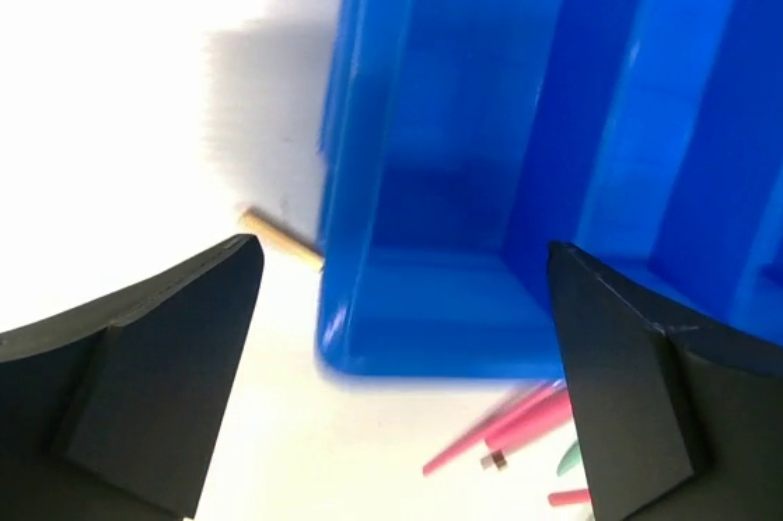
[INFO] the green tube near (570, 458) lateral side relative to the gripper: right
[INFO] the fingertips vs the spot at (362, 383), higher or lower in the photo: higher
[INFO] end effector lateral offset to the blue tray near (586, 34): right 2.7 in
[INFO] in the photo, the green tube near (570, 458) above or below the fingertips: below
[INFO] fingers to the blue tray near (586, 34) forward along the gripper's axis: 4.1 in
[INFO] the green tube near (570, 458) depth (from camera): 12.7 in
